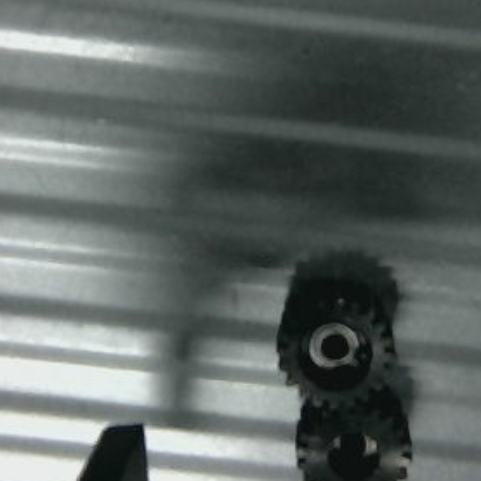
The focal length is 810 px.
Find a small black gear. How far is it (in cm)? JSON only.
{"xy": [355, 452], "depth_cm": 15.2}
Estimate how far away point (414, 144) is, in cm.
14.9
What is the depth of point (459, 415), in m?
0.159
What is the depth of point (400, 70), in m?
0.147
